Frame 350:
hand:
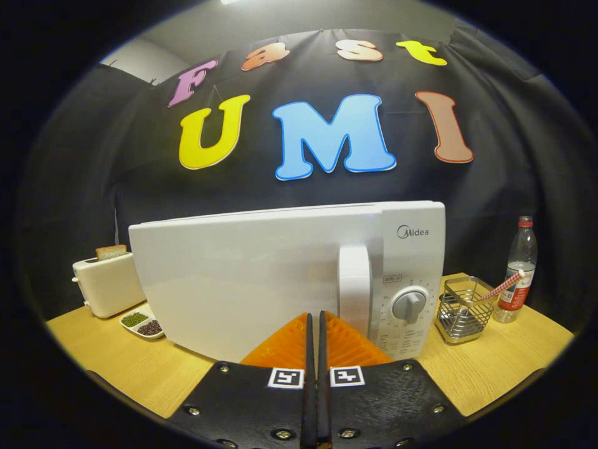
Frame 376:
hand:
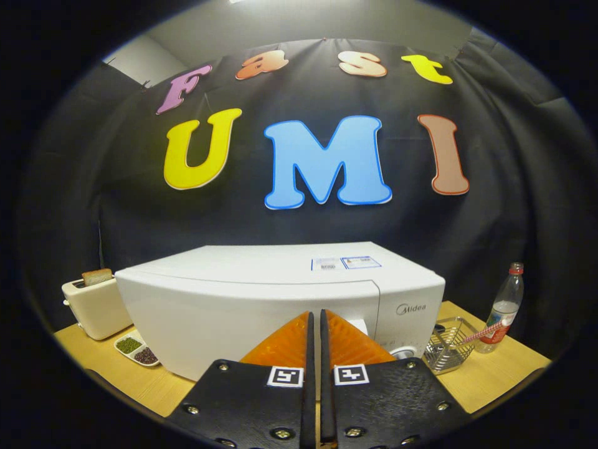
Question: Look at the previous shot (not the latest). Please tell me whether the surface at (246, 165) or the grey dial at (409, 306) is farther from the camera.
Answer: the surface at (246, 165)

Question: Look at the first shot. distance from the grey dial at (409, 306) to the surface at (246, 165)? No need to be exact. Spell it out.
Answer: five hundred sixty-four millimetres

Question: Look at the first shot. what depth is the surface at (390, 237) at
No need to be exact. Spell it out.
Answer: one hundred sixty-five millimetres

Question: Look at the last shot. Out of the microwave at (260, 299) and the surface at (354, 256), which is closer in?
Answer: the microwave at (260, 299)

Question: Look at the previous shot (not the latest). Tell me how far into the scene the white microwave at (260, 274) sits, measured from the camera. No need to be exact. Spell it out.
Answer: one hundred seventy millimetres

